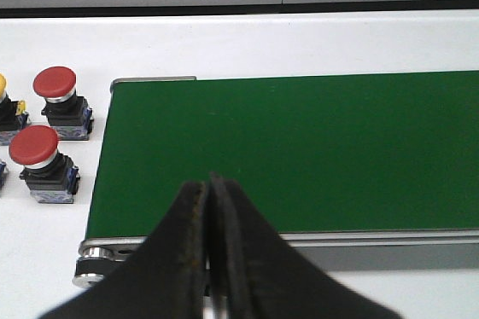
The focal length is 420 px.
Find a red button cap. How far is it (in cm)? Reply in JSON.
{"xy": [55, 83], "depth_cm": 37.8}
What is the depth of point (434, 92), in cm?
36.4
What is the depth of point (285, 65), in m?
0.492
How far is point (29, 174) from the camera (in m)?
0.356
